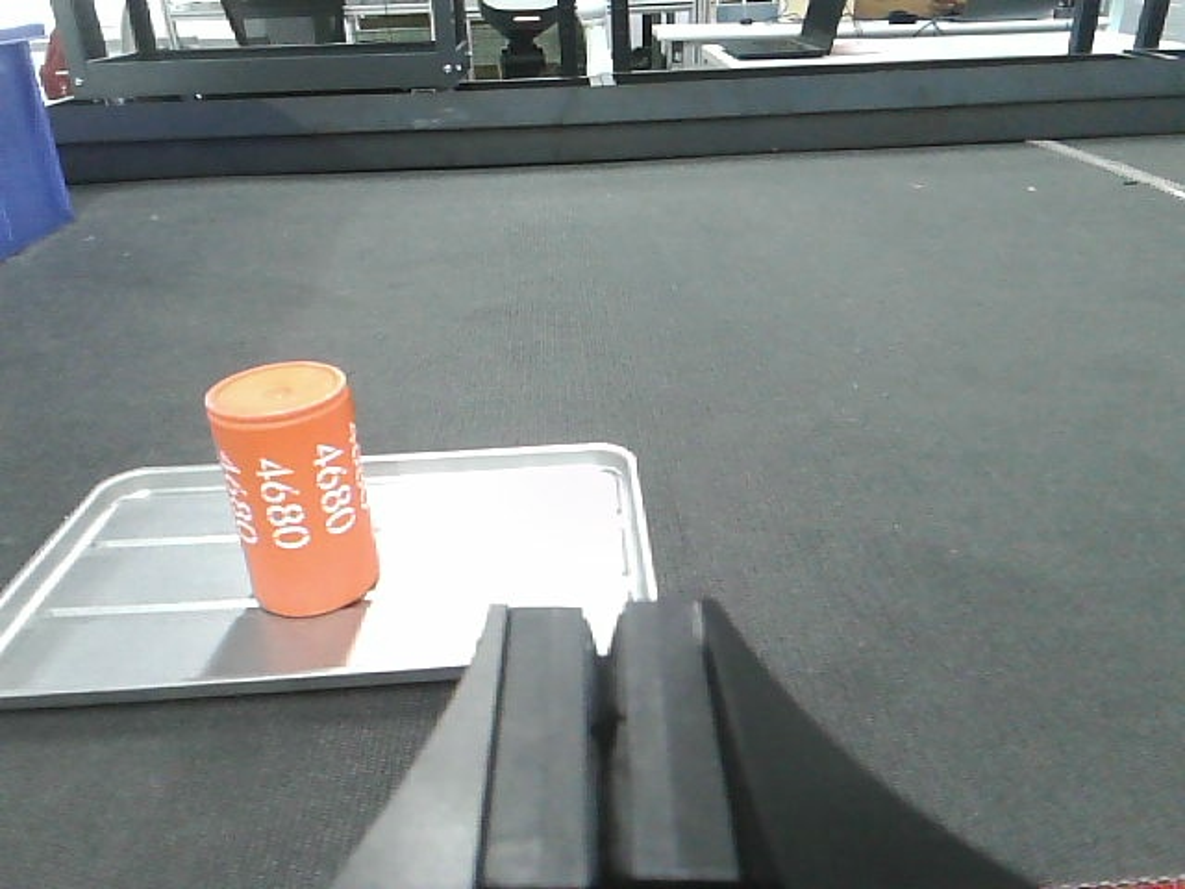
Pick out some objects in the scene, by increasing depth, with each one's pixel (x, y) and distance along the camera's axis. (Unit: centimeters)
- orange cylinder: [286, 434]; 30.1 cm
- silver metal tray: [143, 593]; 34.3 cm

